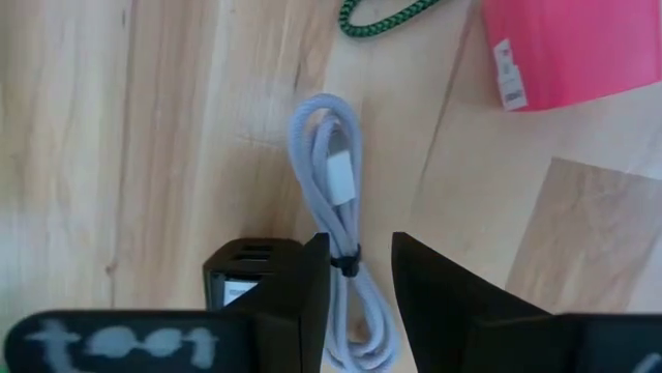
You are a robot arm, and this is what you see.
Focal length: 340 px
Q1. gripper close to the red-pink block at pixel (579, 47): should it move right or left to back off?
A1. Left

Q2. The small black block at pixel (240, 282) is the target. Which way does the red-pink block at pixel (579, 47) have to move in the image to reach it, right or left?
A2. Left

Q3. Relative to where the red-pink block at pixel (579, 47) is in the frame, is the small black block at pixel (240, 282) up or down?
A3. Down

